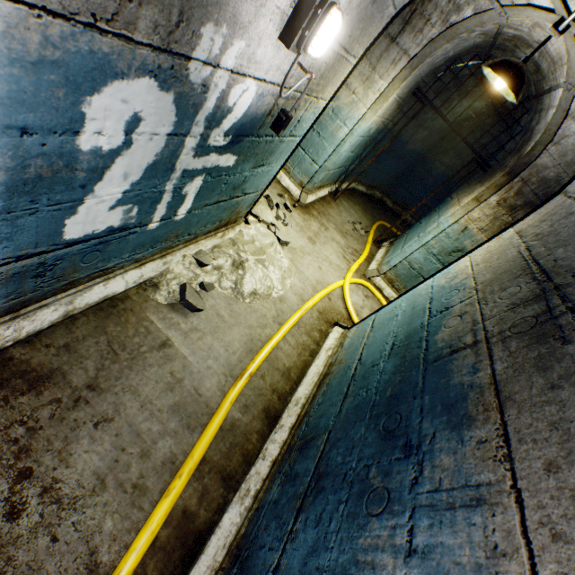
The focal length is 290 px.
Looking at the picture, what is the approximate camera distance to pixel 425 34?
10.6ft

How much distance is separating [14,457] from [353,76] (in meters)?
4.80

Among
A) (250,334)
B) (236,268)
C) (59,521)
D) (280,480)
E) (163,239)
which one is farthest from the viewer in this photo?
(236,268)

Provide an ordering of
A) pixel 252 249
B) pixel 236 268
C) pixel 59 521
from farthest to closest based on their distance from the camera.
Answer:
pixel 252 249
pixel 236 268
pixel 59 521

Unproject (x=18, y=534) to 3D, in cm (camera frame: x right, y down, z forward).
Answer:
(-116, 106, 124)

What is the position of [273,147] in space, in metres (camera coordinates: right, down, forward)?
(-0.11, -1.11, 2.28)

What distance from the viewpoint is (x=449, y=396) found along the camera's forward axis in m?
1.25

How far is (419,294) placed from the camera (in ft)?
8.12

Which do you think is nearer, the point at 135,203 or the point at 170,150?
the point at 170,150

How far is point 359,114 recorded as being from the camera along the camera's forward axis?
3.91 m

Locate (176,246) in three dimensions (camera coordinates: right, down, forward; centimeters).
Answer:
(-93, -34, 242)

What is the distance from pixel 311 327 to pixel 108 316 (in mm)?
1937

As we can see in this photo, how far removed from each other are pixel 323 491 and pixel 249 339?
1.41 meters

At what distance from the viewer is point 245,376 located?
226 cm

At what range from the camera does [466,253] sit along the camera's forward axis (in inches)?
95.3

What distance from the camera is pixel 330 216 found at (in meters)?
5.25

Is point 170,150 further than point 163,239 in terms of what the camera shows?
No

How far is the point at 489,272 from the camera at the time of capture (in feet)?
6.11

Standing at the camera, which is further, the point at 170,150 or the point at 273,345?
the point at 273,345

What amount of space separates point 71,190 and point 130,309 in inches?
43.2

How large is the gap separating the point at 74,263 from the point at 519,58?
17.2 ft

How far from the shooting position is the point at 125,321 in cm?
200

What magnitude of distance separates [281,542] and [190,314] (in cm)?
159
